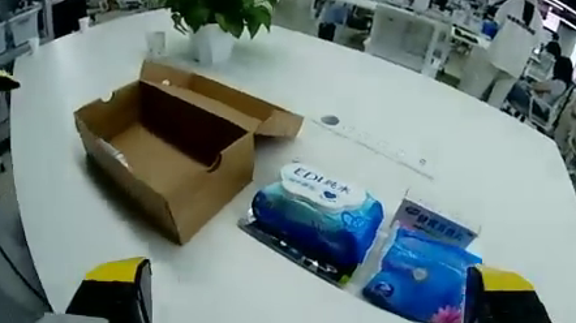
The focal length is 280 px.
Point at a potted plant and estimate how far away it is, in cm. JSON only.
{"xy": [214, 3], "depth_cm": 63.9}
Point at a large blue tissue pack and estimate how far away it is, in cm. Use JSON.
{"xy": [322, 214], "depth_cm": 29.4}
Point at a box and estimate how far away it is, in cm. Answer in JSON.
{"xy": [173, 133], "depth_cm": 44.8}
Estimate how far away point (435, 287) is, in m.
0.244
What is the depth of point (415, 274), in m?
0.255
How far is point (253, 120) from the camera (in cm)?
52.7
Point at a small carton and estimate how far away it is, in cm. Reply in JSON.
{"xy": [415, 214], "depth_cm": 33.4}
